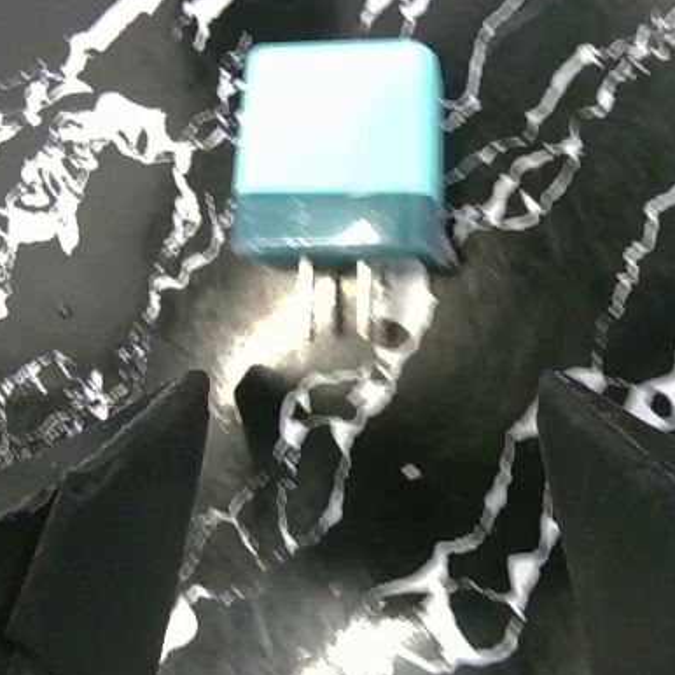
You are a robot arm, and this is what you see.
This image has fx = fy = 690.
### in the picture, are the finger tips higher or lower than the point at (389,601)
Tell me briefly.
The finger tips are higher in the picture.

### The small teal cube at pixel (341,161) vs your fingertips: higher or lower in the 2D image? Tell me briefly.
In the 2D image, the small teal cube at pixel (341,161) appears higher than the fingertips.

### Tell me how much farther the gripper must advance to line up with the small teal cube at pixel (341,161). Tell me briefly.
1.1 inches along the approach axis.

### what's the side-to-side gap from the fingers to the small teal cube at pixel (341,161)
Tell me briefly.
About 0.2 inches left, I think.

